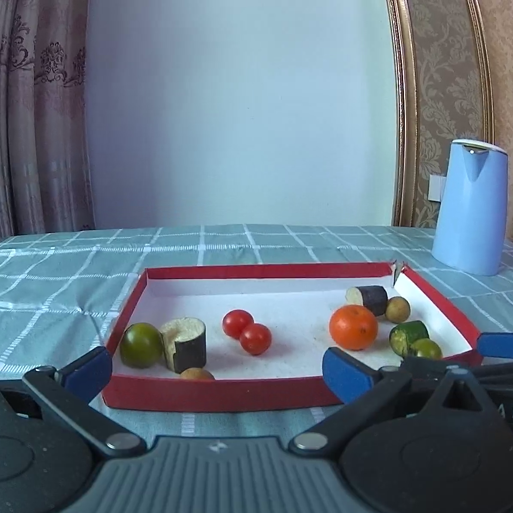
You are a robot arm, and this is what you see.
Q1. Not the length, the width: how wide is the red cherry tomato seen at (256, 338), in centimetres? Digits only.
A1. 2.7

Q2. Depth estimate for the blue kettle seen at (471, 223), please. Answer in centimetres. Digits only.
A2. 42.3

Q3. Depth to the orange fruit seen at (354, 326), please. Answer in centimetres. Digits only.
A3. 25.8

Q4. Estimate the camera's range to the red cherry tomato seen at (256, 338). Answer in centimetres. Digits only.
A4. 26.0

